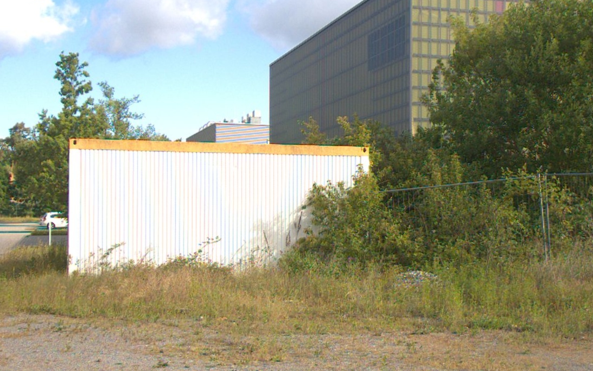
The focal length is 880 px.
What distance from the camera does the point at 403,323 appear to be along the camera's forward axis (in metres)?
11.9

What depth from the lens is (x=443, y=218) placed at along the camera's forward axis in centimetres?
1790

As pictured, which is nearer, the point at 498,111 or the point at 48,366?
the point at 48,366

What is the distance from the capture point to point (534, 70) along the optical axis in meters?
19.5

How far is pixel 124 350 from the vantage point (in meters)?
9.39

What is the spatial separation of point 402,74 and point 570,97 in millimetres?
15598

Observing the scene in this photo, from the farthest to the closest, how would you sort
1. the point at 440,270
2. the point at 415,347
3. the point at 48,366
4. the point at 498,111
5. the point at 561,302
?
1. the point at 498,111
2. the point at 440,270
3. the point at 561,302
4. the point at 415,347
5. the point at 48,366

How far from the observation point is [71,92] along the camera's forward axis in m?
72.4

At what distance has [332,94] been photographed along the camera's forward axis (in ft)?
143

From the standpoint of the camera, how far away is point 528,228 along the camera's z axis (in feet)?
56.5

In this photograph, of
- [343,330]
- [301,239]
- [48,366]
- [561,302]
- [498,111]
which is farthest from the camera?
[498,111]

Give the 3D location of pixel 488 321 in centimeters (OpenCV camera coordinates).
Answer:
(254, 172, 1157)

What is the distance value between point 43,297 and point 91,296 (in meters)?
1.20

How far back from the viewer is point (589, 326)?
433 inches

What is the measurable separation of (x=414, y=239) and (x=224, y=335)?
8.05m

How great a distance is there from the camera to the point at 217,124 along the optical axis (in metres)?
75.3

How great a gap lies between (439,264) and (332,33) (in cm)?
2965

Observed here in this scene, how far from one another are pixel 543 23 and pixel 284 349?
14.1 metres

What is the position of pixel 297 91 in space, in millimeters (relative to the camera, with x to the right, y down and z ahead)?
(37, -5079, 49824)

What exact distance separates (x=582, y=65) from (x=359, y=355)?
39.0 feet

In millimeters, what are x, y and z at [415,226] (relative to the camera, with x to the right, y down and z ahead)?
(2442, 806, 17946)

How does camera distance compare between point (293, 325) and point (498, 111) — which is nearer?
point (293, 325)

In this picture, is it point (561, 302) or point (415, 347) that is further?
point (561, 302)
